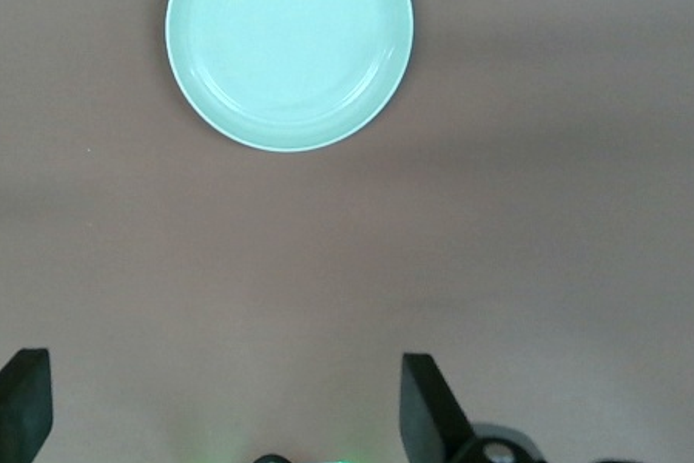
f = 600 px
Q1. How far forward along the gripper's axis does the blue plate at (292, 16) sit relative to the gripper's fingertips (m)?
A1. 0.346 m

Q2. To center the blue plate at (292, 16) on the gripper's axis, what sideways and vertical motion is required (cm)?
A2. right: 3.2 cm, up: 13.0 cm

